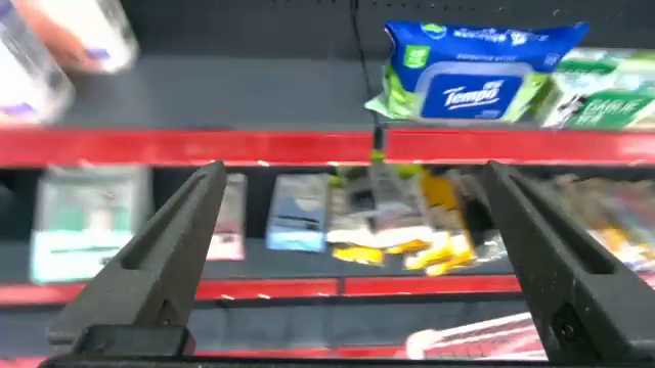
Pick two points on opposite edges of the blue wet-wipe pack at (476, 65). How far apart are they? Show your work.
True size ≈ 9.2 cm
Opposite edges: (476, 118), (477, 26)
Apparent size = √((477 − 476)² + (118 − 26)²) = 92 px
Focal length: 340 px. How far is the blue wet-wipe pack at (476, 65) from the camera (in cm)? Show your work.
Depth = focal length × true size ÷ apparent size = 340 × 9.2 ÷ 92 = 34.0 cm
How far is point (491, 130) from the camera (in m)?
0.38
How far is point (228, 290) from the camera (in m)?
0.70
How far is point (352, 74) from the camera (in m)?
0.45
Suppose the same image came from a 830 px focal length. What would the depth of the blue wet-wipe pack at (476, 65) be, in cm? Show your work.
Depth = focal length × true size ÷ apparent size = 830 × 9.2 ÷ 92 = 83.0 cm
